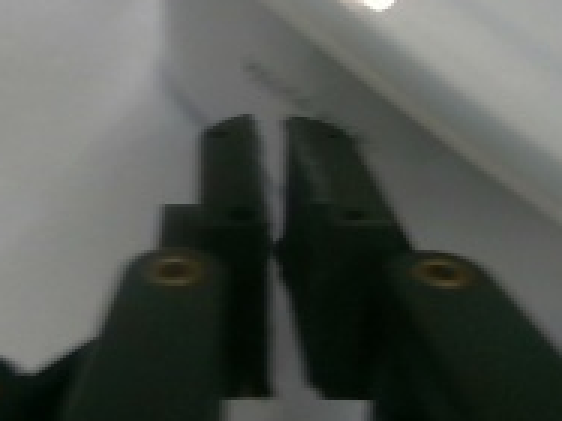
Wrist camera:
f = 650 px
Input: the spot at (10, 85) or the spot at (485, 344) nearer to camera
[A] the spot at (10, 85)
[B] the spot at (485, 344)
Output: [B] the spot at (485, 344)
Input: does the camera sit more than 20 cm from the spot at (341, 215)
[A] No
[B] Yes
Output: [A] No
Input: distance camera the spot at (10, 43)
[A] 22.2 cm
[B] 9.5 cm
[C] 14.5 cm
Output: [C] 14.5 cm
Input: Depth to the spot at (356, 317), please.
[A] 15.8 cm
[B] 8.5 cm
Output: [B] 8.5 cm
